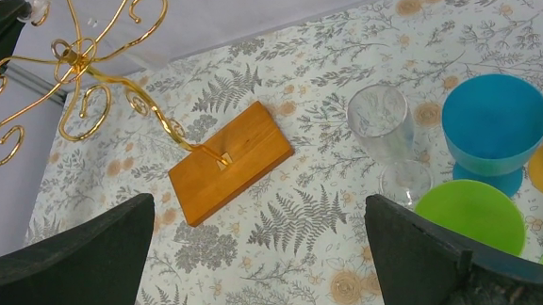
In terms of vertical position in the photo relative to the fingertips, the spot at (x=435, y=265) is further down.
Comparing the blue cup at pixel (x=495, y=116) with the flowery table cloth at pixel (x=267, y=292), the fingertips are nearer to the blue cup.
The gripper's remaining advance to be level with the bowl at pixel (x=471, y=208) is 9.2 cm.
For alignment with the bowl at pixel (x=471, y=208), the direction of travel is right.
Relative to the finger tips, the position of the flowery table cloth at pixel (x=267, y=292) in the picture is lower.
